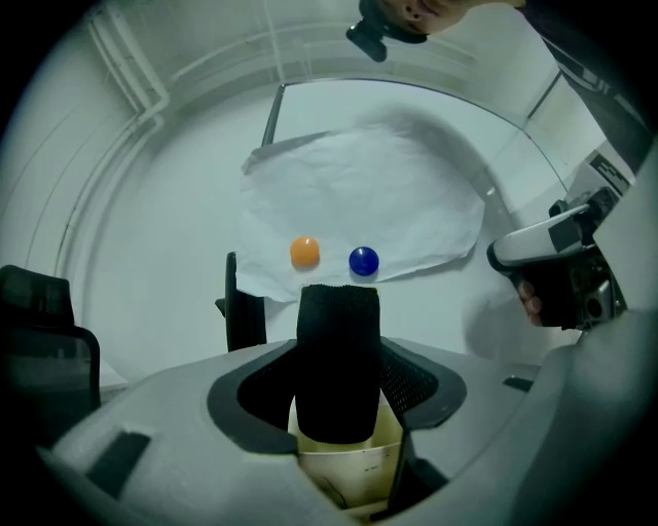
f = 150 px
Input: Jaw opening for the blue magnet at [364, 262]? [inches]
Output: I'd estimate 1.1 inches.
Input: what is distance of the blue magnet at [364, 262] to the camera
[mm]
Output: 143 millimetres, roughly.
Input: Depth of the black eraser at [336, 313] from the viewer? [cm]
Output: I'd estimate 9.0 centimetres.
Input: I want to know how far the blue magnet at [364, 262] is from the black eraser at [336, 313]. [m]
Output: I get 0.067 metres.
